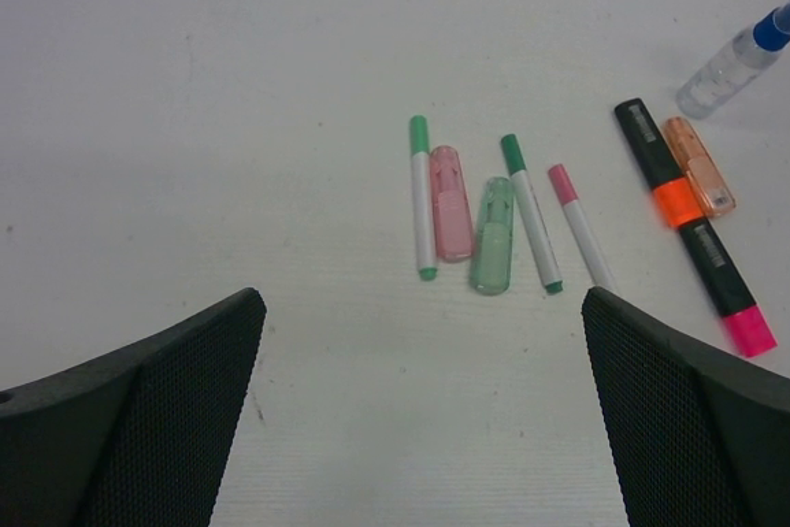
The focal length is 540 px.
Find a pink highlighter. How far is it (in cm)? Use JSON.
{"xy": [449, 203], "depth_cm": 38.2}
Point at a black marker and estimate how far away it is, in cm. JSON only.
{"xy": [689, 225], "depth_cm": 39.6}
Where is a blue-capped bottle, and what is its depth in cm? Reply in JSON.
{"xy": [745, 48], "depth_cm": 35.2}
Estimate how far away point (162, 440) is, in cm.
9.7
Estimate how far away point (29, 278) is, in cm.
35.5
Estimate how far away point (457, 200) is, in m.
0.383
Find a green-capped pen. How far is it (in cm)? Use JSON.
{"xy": [421, 195], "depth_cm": 38.7}
